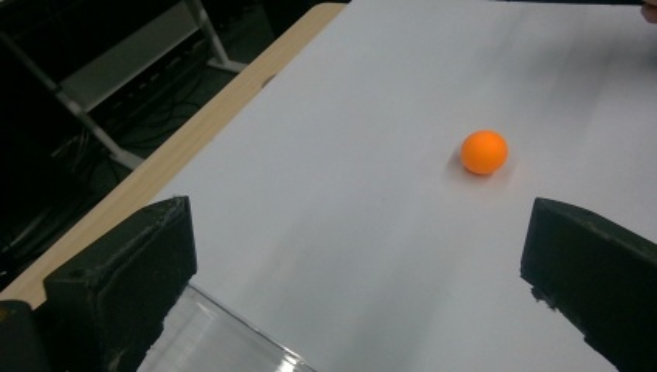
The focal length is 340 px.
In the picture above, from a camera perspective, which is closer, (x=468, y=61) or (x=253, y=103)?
(x=468, y=61)

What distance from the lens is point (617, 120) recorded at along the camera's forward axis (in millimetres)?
328

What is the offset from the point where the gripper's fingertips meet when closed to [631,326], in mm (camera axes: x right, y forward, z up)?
(44, -55, -17)

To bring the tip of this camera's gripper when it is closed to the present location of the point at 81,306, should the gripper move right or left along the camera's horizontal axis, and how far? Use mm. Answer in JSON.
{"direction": "left", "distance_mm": 48}

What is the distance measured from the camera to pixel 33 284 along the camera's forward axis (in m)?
0.368

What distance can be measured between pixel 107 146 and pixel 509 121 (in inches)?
66.10

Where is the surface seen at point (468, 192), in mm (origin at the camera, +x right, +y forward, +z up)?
(131, 314, -6)

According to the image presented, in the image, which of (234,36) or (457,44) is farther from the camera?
(234,36)

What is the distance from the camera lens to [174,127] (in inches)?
67.27

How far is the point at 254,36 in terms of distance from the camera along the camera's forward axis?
2.113 meters

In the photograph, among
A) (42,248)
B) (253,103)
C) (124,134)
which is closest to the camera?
(253,103)

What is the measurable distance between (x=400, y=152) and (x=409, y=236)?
102mm

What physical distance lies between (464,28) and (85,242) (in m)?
0.562

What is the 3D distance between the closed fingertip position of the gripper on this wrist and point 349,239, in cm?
20.1

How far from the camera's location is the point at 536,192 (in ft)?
0.984

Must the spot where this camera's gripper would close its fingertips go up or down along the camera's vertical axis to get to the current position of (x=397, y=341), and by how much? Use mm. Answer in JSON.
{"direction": "down", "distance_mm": 109}

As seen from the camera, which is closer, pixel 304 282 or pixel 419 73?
pixel 304 282

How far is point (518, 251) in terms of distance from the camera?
271 mm

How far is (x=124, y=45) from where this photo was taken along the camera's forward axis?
5.043 feet

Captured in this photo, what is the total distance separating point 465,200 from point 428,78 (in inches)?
7.47

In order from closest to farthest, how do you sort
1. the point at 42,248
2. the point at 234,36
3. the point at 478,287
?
the point at 478,287 < the point at 42,248 < the point at 234,36

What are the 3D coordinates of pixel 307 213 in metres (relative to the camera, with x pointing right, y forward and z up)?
(-0.021, 0.338, -0.027)

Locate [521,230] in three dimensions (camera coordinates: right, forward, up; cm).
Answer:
(16.2, 28.2, -3.7)

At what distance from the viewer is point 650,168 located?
0.956 feet

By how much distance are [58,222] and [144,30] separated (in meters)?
0.946

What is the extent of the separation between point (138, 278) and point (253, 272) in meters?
0.258

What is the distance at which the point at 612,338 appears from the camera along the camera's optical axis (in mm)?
62
